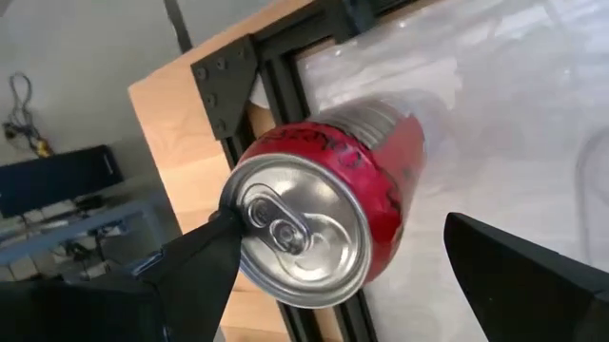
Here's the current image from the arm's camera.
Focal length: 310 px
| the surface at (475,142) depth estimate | 7 inches. |
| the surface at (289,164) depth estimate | 4 inches. |
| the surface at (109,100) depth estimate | 59 inches. |
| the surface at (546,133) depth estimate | 6 inches. |
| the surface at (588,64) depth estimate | 6 inches. |
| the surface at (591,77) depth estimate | 6 inches. |
